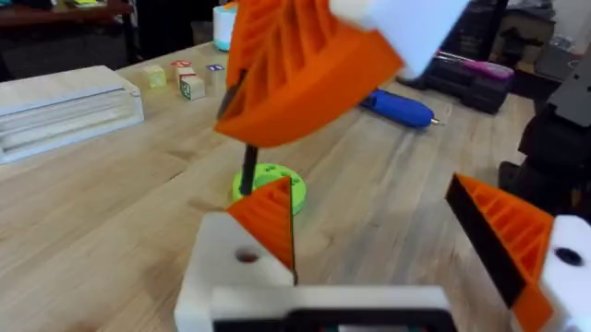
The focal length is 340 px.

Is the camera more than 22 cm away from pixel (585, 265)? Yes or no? No.
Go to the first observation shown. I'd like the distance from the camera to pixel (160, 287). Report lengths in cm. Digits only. 30.3
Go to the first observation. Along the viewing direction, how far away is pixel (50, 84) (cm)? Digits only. 46.6
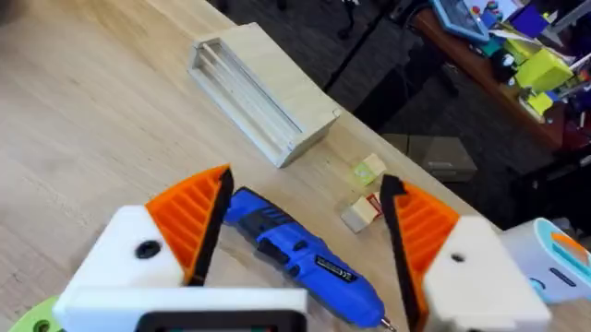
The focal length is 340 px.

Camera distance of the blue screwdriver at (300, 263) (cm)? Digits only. 33.8
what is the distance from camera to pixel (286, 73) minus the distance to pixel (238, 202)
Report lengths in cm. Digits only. 10.8
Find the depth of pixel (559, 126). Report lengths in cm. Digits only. 122.5
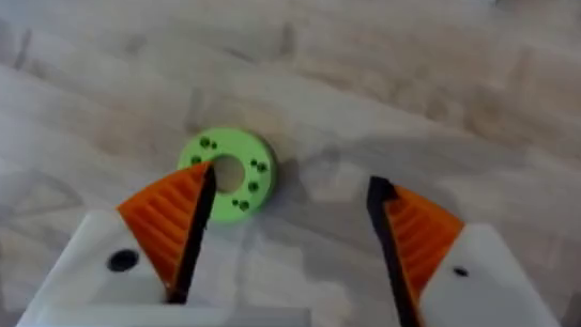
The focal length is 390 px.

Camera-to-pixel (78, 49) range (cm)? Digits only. 38.6
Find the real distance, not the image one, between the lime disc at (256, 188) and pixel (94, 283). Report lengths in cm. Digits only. 23.1
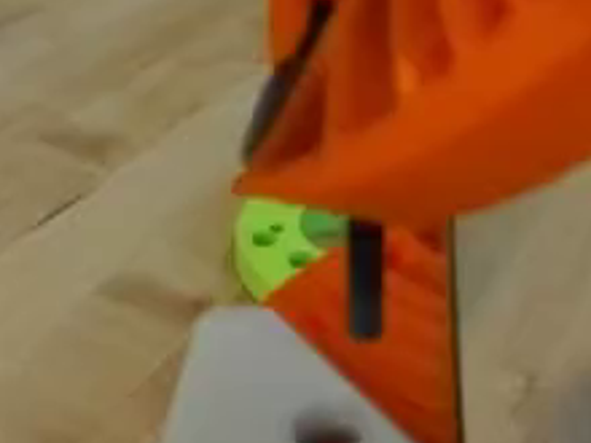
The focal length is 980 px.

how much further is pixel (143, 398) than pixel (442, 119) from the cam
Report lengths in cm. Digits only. 25.6
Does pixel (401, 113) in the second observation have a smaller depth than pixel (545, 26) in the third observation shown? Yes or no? No.
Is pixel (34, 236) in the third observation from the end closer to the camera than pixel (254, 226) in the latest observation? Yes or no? Yes.
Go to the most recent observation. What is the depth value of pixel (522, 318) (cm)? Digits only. 39.0
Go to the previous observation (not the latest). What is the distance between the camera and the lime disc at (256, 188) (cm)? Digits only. 35.4
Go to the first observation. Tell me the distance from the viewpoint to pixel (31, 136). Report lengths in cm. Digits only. 43.2
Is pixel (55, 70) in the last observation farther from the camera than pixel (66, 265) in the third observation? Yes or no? Yes.
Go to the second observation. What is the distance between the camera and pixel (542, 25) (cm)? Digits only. 143.8
